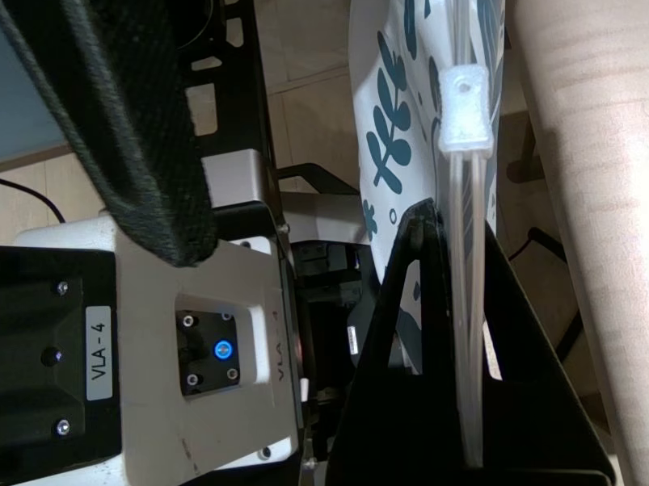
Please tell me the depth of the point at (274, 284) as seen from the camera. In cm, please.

Close to 48.9cm.

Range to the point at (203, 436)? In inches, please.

About 12.4in from the camera.

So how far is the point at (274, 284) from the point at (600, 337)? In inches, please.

About 11.8in, straight-line.

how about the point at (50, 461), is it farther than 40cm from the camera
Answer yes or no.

no

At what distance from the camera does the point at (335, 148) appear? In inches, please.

About 47.3in from the camera.

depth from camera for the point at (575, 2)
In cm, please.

Close to 26.4cm.

